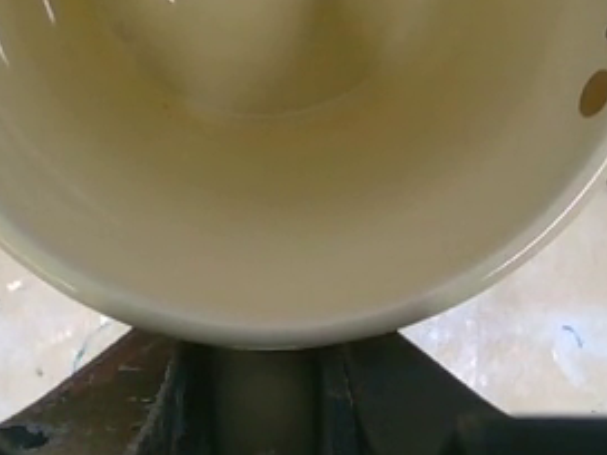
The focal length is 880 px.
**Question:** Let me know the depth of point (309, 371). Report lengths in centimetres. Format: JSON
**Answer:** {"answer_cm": 10.7}

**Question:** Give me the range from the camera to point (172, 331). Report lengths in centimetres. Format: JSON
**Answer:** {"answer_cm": 9.5}

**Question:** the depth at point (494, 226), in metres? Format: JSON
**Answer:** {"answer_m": 0.097}

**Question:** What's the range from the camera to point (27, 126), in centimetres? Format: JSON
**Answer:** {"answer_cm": 10.5}

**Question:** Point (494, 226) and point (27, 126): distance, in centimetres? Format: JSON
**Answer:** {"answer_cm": 5.6}

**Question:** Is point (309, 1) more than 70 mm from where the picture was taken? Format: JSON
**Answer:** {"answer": true}

